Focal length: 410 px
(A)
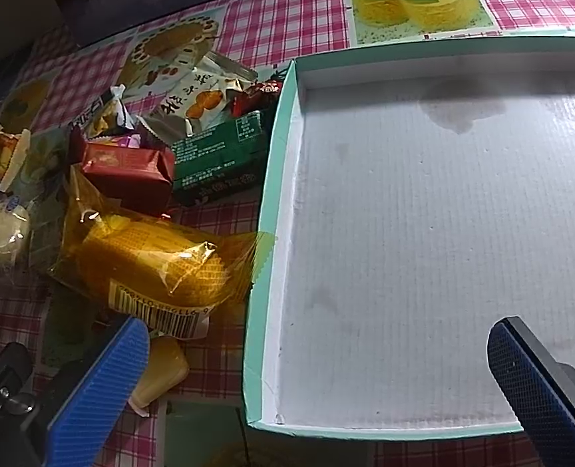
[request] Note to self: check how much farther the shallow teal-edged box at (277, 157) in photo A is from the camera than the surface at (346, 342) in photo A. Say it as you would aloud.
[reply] Thirty-five millimetres
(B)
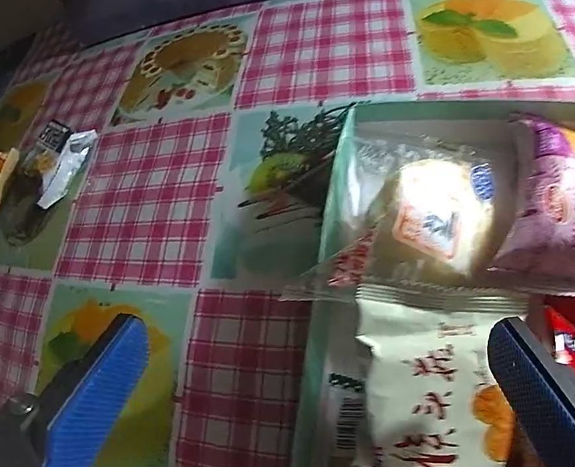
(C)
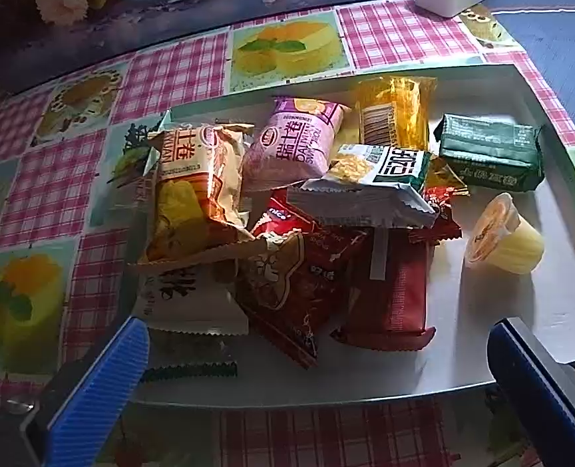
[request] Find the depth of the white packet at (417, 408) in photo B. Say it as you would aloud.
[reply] One hundred twenty-two millimetres
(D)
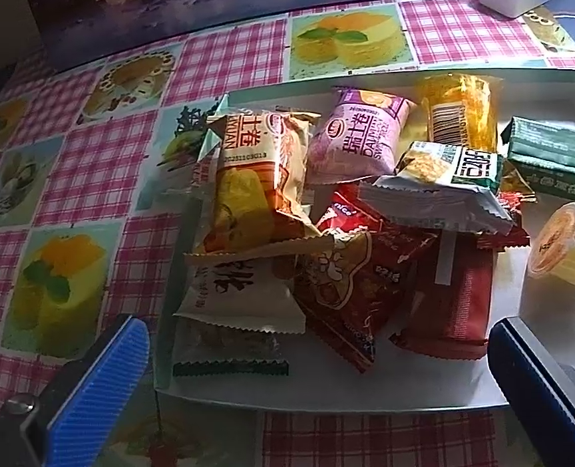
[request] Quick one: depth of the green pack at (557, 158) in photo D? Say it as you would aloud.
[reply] Two hundred fourteen millimetres
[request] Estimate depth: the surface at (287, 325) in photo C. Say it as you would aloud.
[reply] Two hundred thirteen millimetres
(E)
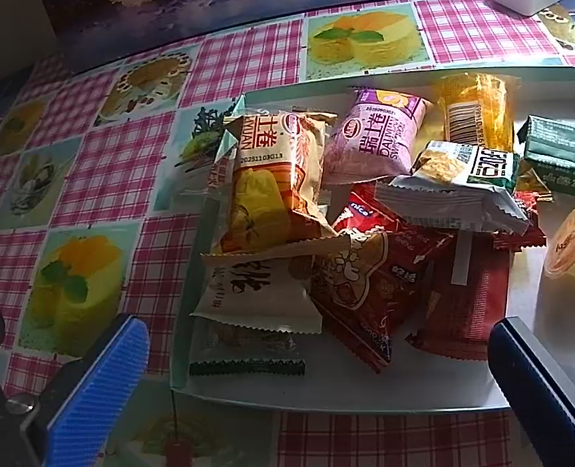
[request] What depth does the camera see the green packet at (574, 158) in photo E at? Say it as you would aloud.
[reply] Two hundred six millimetres
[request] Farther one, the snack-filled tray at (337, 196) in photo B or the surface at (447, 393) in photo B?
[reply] The snack-filled tray at (337, 196) in photo B
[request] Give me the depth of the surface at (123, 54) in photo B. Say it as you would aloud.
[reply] Three hundred fifty-nine millimetres
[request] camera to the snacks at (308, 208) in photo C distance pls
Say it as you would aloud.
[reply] One hundred ninety-six millimetres
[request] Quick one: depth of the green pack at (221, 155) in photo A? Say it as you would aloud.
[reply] Two hundred fifty-four millimetres
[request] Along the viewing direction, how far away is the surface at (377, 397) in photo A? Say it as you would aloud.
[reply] One hundred eighty-six millimetres
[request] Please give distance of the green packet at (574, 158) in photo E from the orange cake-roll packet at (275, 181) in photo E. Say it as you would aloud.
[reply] One hundred eighty-six millimetres
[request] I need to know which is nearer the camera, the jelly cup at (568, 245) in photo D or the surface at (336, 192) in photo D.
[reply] The jelly cup at (568, 245) in photo D
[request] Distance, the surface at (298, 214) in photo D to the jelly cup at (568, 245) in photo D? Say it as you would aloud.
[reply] One hundred thirty-eight millimetres
